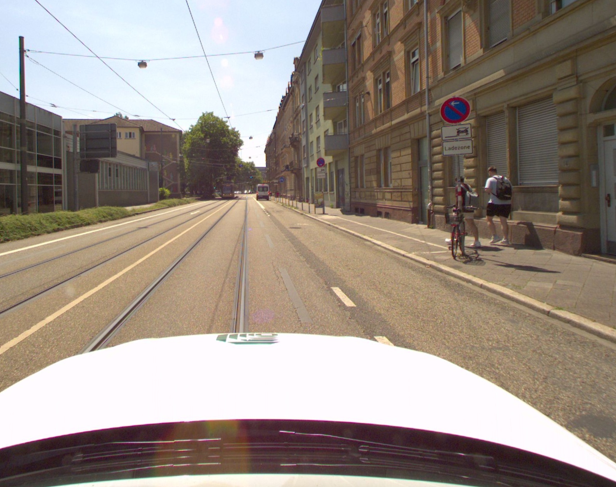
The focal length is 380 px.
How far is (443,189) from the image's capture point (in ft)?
43.8

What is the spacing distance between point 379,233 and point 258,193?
1854 inches

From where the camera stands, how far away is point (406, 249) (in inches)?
388

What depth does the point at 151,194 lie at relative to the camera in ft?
164

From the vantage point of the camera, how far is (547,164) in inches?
375

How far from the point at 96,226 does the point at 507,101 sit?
16.9 m

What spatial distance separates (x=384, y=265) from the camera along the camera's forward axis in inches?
322

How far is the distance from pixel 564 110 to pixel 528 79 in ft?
4.80

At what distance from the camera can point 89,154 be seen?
85.8 ft

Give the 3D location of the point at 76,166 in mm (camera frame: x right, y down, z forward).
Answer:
(-17413, -5526, 25452)

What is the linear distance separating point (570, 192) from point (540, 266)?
1.95 meters

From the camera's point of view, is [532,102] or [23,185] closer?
[532,102]

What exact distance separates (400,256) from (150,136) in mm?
73167

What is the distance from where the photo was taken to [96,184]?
1195 inches

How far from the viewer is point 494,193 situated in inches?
396

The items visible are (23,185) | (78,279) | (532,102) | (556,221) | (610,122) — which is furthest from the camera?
(23,185)

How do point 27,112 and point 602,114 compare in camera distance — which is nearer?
point 602,114

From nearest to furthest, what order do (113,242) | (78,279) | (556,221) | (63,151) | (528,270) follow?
1. (78,279)
2. (528,270)
3. (556,221)
4. (113,242)
5. (63,151)

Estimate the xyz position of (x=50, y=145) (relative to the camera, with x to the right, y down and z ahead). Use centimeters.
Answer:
(-1763, -644, 2268)

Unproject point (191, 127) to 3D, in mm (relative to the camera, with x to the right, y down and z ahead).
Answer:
(-22462, -21919, 67980)

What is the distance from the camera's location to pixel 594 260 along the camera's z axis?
8.13 m

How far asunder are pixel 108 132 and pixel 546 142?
2661cm
